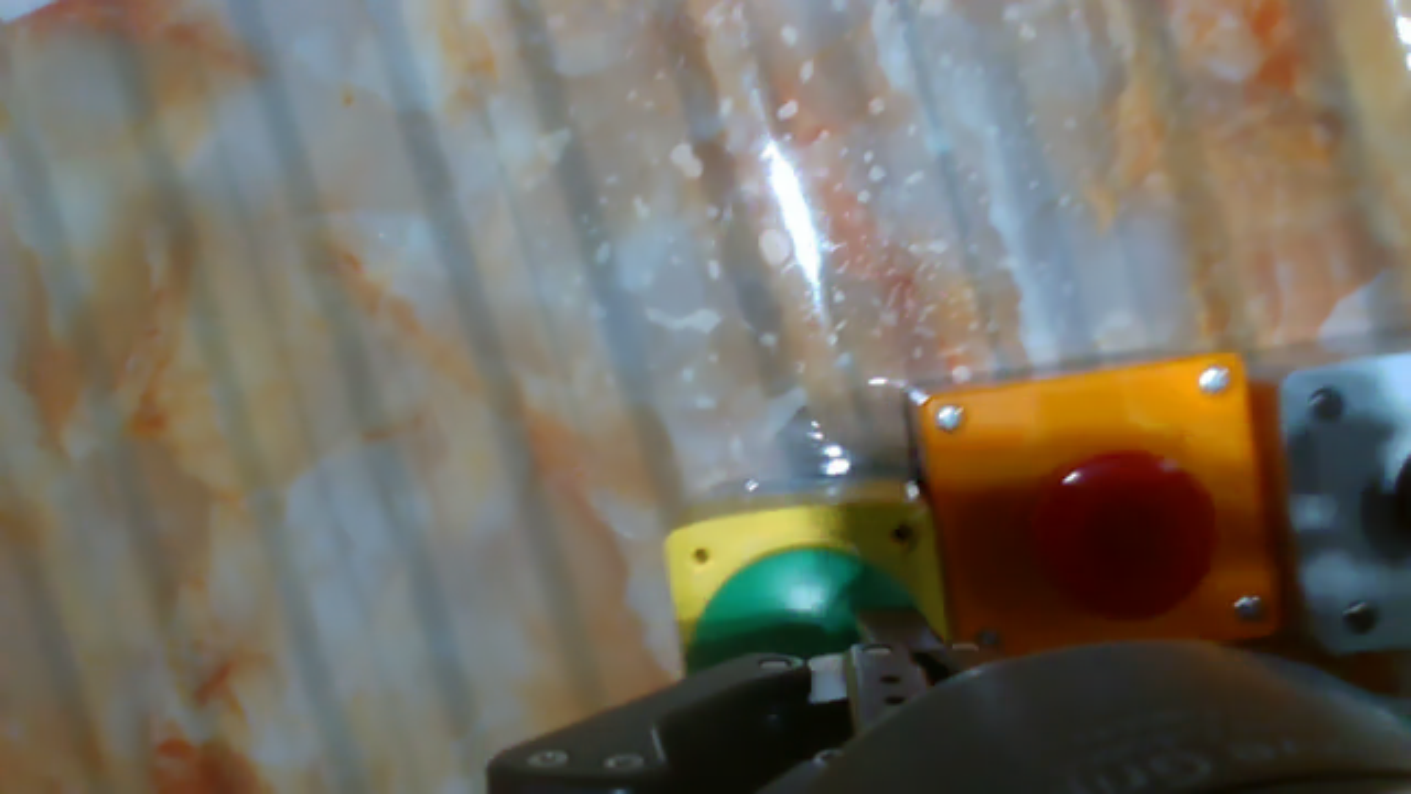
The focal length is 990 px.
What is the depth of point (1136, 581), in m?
0.230
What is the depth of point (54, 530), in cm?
34.9
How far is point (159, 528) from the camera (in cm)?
34.5
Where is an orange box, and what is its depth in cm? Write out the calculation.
Pixel: (1162, 411)
Edge pixels: (939, 535), (1260, 492)
Apparent span = sqrt((1260 - 939)**2 + (535 - 492)**2) = 324 px
Actual span ~ 7.8 cm
Distance from the camera = focal length * actual span / apparent span = 990 * 7.8 / 324 = 23.8 cm
